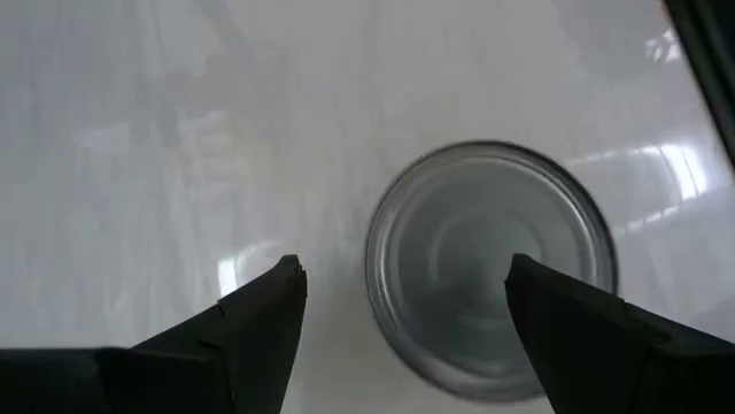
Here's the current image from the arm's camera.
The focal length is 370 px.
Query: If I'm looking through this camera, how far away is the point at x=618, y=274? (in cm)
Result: 17 cm
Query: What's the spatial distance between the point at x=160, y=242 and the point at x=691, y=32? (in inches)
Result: 11 in
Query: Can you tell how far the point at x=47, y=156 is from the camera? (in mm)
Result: 160 mm
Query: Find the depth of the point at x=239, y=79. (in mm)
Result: 174 mm
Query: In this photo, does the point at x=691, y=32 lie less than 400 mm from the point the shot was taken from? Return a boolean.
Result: true
